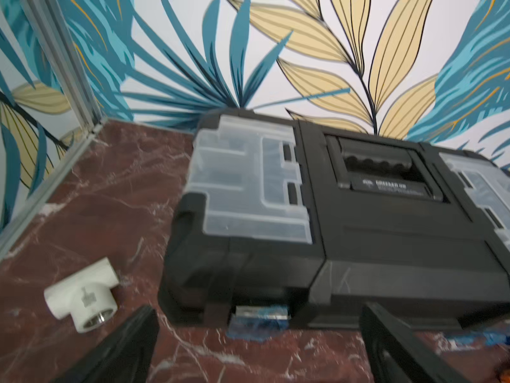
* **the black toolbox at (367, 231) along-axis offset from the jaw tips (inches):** 3.1
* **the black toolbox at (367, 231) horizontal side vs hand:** right
